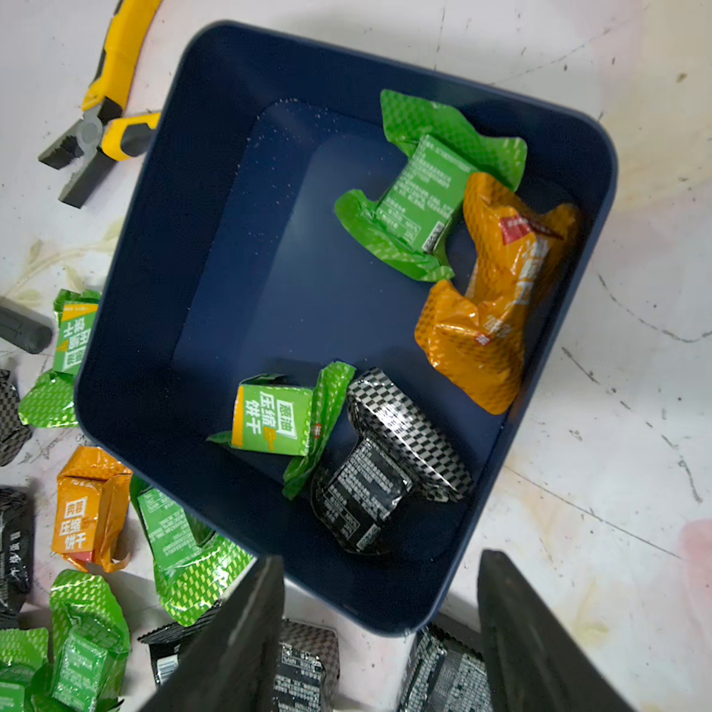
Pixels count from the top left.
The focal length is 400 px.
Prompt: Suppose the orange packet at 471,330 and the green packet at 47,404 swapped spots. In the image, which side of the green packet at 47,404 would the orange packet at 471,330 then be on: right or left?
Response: left

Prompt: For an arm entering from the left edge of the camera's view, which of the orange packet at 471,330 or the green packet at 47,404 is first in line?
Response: the green packet

